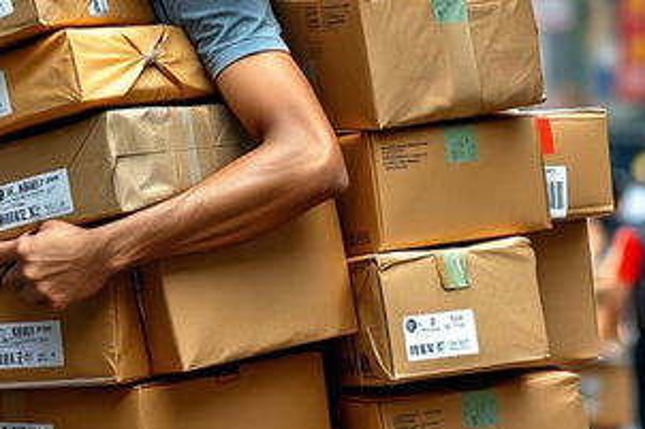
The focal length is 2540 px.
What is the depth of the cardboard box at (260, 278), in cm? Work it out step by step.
Opposite edges: (141, 312), (348, 262)
Physical size ~ 29.8 cm
Apparent size = sqrt((348 - 141)**2 + (312 - 262)**2) = 213 px
Depth = focal length * physical size / apparent size = 2540 * 29.8 / 213 = 355.4 cm
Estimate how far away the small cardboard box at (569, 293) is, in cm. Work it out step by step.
Opposite edges: (558, 222), (579, 366)
Physical size ~ 22.9 cm
Apparent size = sqrt((579 - 558)**2 + (366 - 222)**2) = 146 px
Depth = focal length * physical size / apparent size = 2540 * 22.9 / 146 = 398.4 cm
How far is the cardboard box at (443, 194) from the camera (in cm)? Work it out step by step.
Opposite edges: (337, 201), (543, 172)
Physical size ~ 30.8 cm
Apparent size = sqrt((543 - 337)**2 + (201 - 172)**2) = 208 px
Depth = focal length * physical size / apparent size = 2540 * 30.8 / 208 = 376.1 cm
